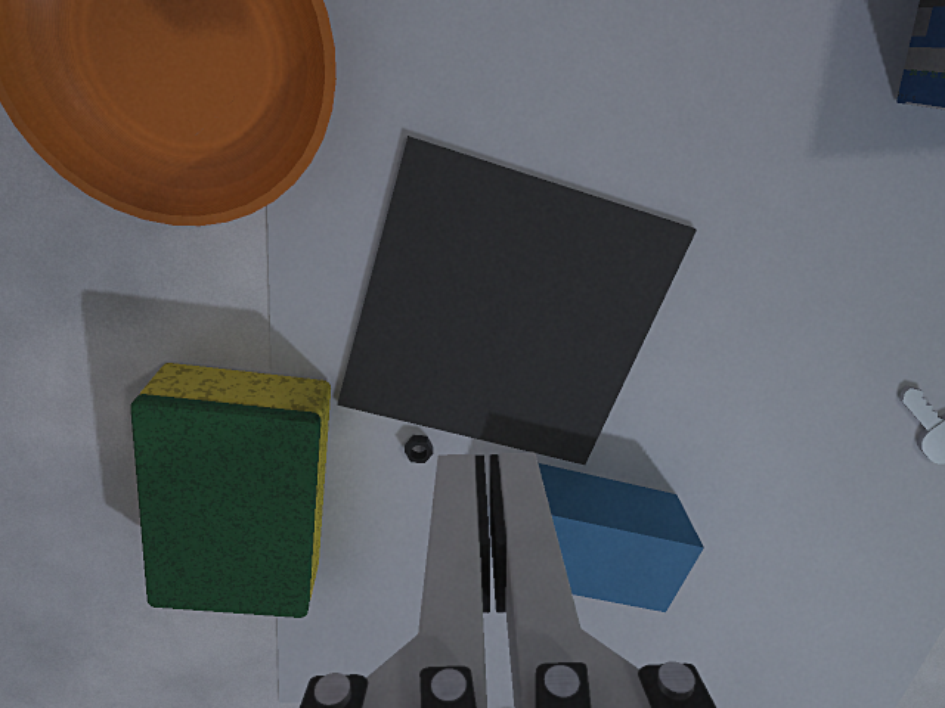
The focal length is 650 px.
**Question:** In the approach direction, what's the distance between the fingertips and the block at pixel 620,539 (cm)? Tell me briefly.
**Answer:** Still 6.9 centimeters.

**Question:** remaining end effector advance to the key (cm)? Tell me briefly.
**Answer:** The key is 10.0 centimeters ahead.

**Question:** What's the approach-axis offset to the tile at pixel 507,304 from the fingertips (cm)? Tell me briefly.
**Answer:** About 9.9 centimeters.

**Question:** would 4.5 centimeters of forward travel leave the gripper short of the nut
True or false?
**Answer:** True

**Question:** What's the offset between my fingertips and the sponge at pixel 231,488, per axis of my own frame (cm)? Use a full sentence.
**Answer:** The fingertips need to go 8.4 centimeters left, 5.6 centimeters down and 6.9 centimeters forward.

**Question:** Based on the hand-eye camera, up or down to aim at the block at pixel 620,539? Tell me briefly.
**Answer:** The answer is down.

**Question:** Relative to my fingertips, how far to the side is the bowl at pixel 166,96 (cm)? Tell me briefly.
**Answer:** 9.0 centimeters left.

